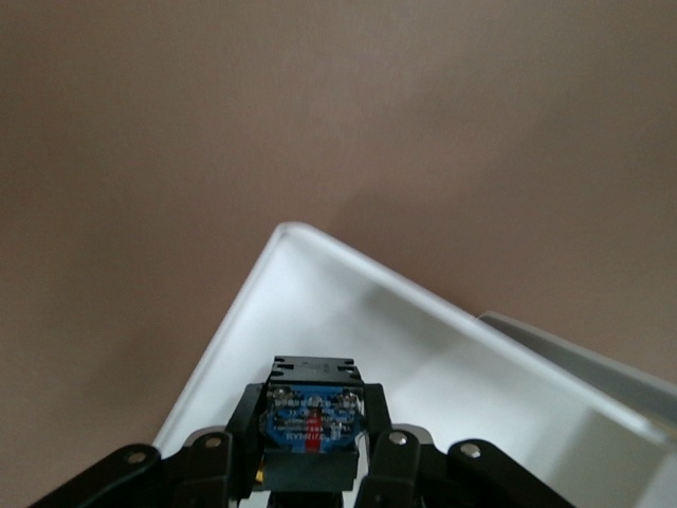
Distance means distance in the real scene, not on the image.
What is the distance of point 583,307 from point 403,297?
0.467 feet

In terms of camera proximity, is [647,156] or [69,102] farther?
[647,156]

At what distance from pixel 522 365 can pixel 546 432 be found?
0.145 feet

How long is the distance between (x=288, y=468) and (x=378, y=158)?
19.0 centimetres

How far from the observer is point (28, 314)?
9.64 inches

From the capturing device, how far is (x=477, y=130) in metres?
0.273

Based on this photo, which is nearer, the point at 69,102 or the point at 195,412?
the point at 195,412

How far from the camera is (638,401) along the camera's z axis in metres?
0.159

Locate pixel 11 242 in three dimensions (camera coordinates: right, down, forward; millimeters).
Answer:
(-195, -8, 240)

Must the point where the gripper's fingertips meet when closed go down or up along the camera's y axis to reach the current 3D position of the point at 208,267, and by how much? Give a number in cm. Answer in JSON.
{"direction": "up", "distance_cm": 5.2}

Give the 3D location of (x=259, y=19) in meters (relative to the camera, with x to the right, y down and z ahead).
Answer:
(-0.049, -0.144, 0.247)

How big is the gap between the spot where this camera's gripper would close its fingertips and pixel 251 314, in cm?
9.4

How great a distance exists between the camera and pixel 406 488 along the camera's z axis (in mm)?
89

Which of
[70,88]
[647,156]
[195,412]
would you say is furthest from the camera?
[647,156]

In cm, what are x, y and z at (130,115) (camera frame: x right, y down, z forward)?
(-12.5, -8.3, 24.2)

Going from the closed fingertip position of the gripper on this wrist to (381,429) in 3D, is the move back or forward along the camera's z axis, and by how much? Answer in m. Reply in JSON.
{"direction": "back", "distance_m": 0.039}

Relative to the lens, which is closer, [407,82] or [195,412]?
[195,412]

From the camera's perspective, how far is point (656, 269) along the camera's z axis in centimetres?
30.3

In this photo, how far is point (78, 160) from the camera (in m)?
0.240

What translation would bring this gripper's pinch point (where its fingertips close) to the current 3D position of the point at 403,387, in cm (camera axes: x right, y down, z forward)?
(5.1, 2.6, 10.1)

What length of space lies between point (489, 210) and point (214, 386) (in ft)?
0.680

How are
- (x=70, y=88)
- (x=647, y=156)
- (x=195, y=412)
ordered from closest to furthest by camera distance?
(x=195, y=412) < (x=70, y=88) < (x=647, y=156)

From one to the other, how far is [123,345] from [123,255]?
0.057 m

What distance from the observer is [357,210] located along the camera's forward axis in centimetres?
26.7

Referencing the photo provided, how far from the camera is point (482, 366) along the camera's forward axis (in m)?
0.261

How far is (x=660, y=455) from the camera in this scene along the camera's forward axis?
0.199 metres

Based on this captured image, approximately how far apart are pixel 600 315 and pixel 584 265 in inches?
1.62
